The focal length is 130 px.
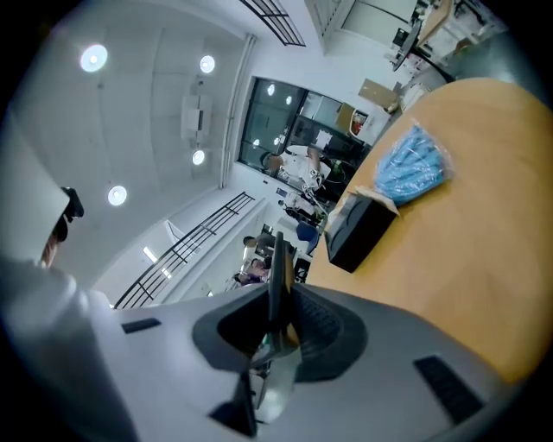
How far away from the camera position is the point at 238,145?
4.986m

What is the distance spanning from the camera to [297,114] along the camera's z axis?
3.661 m

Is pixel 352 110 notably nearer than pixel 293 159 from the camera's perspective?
No

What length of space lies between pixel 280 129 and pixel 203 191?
399.5 centimetres

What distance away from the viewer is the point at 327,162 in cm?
139.6

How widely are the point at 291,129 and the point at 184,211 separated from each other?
4890 mm

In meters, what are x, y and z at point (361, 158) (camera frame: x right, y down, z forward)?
(2.480, -1.847, 3.341)

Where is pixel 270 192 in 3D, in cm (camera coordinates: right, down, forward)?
(-35.3, -113.6, 546.4)

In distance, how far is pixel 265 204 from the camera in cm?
555.8

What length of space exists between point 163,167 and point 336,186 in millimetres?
5081

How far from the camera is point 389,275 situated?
21.7 cm

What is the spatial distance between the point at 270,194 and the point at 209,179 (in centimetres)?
301.4

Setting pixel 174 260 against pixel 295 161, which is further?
pixel 174 260

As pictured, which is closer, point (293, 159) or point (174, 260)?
point (293, 159)

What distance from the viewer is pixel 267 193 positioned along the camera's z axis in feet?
18.169

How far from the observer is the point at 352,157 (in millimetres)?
3749

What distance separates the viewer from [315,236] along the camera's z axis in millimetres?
2310
